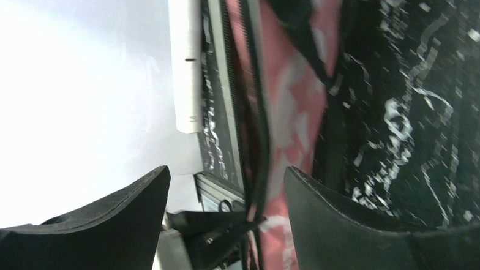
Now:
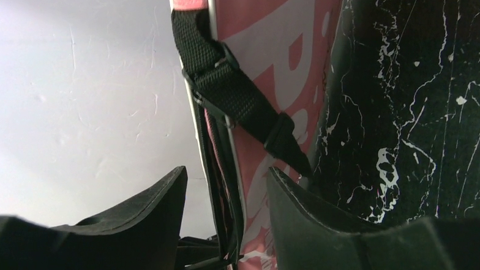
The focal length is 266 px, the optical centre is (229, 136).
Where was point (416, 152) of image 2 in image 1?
[428, 97]
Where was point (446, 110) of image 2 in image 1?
[456, 46]
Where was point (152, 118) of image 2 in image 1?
[128, 113]
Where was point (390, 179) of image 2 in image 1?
[402, 131]
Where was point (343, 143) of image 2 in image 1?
[346, 104]
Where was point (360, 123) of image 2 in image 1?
[364, 80]
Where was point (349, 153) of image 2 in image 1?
[354, 113]
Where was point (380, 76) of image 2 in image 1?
[384, 28]
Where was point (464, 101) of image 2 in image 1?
out of view
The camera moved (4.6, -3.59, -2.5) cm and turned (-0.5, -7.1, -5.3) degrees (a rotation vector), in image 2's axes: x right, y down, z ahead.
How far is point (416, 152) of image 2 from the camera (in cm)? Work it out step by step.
In image 1: (428, 97)
Lens distortion: small
Without the rotation = (428, 97) rotated by (0.5, 7.1, 5.3) degrees = (489, 112)
Disparity in x = 489 − 416 = 73 px
Pixels from centre = 489 − 229 = 260 px
Depth = (focal length × move right − pixels from centre × move ahead) ÷ disparity = (266 × 4.6 − 260 × (-2.5)) ÷ 73 = (1223.6 − (-650)) ÷ 73 = 1873.6 ÷ 73 = 25.7 cm
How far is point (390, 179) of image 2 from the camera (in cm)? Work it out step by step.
In image 1: (402, 131)
Lens distortion: small
Without the rotation = (402, 131) rotated by (0.5, 7.1, 5.3) degrees = (453, 147)
Disparity in x = 453 − 390 = 63 px
Pixels from centre = 453 − 229 = 224 px
Depth = (focal length × move right − pixels from centre × move ahead) ÷ disparity = (266 × 4.6 − 224 × (-2.5)) ÷ 63 = (1223.6 − (-560)) ÷ 63 = 1783.6 ÷ 63 = 28.3 cm
